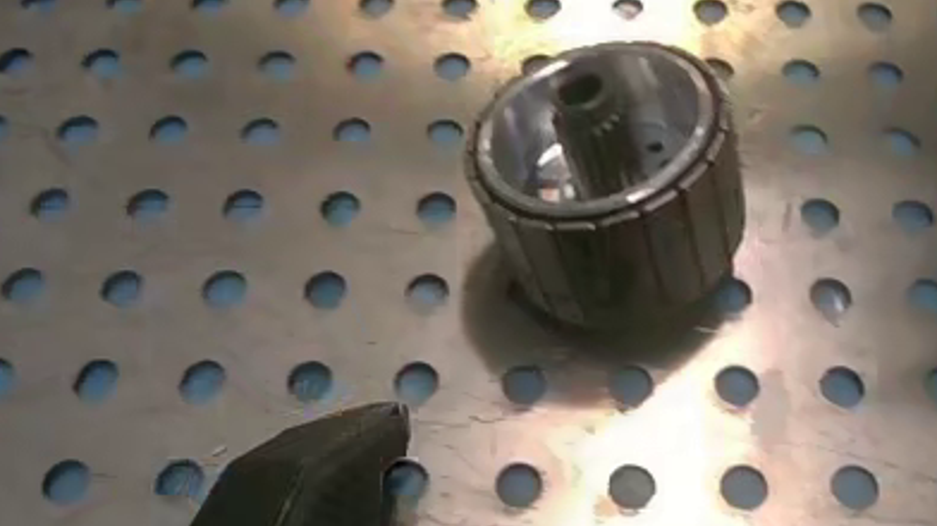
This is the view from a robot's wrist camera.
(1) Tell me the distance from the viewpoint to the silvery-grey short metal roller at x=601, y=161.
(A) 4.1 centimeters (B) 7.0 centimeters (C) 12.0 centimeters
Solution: C
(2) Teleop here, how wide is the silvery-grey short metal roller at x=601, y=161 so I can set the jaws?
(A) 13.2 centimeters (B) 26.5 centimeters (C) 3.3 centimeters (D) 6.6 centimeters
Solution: C
